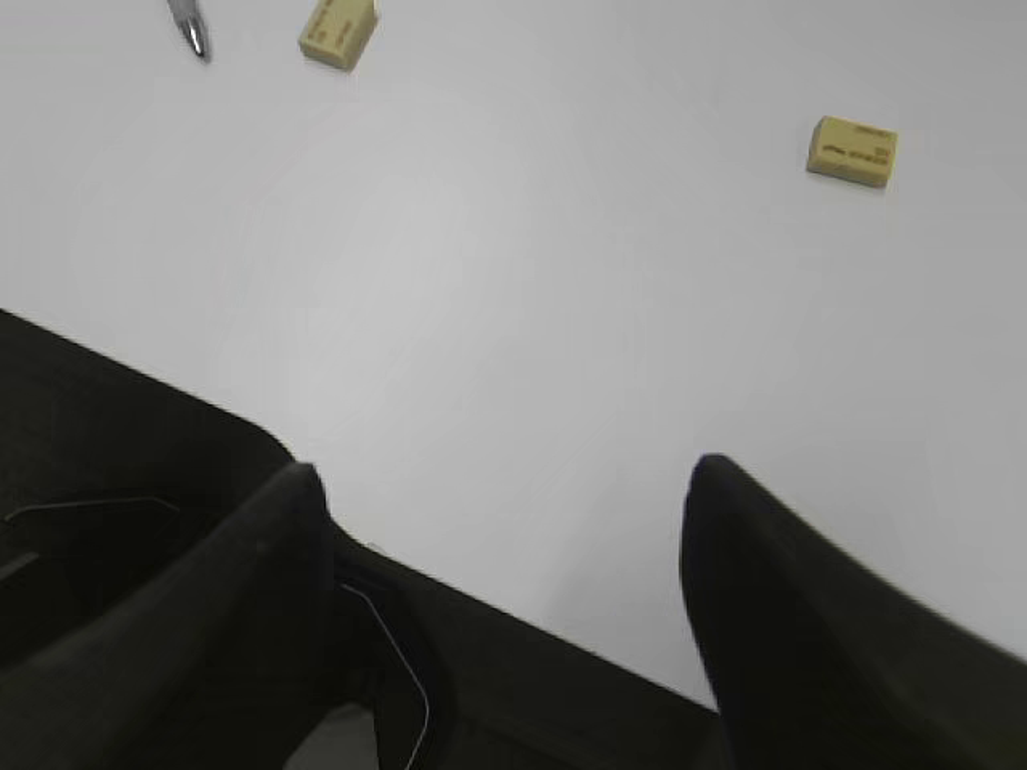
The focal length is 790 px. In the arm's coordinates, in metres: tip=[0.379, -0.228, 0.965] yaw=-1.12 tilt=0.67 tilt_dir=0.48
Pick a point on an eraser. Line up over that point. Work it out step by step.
Eraser: pixel (851, 151)
Where the gripper would land: (512, 536)
Gap right in the picture ≈ 0.140 m
Gap up in the picture ≈ 0.152 m
Picture right, in the arm's axes = (cos(yaw), sin(yaw)) = (cos(-1.12), sin(-1.12)) = (0.436, -0.900)
Picture up, in the arm's axes = (-sin(yaw), cos(yaw)) = (0.900, 0.436)
Move = gap right · picture right + gap up · picture up = 0.140 · (0.436, -0.900) + 0.152 · (0.900, 0.436) = (0.198, -0.060) m
New position = tip + move = (0.379, -0.228) + (0.198, -0.060) = (0.577, -0.288) m
Distance to move = √(0.198² + (-0.060)²) = 0.207 m
Lined up already (within 0.02 m)? 0.207 ≥ 0.02, so no
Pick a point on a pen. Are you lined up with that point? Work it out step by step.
Pen: pixel (198, 39)
Where the gripper would land: (512, 536)
Gap right in the picture ≈ -0.133 m
Gap up in the picture ≈ 0.212 m
Picture right, in the arm's axes = (cos(yaw), sin(yaw)) = (cos(-1.12), sin(-1.12)) = (0.436, -0.900)
Picture up, in the arm's axes = (-sin(yaw), cos(yaw)) = (0.900, 0.436)
Move = gap right · picture right + gap up · picture up = -0.133 · (0.436, -0.900) + 0.212 · (0.900, 0.436) = (0.133, 0.212) m
New position = tip + move = (0.379, -0.228) + (0.133, 0.212) = (0.512, -0.016) m
Distance to move = √(0.133² + 0.212²) = 0.250 m
Lined up (within 0.02 m)? 0.250 ≥ 0.02, so no
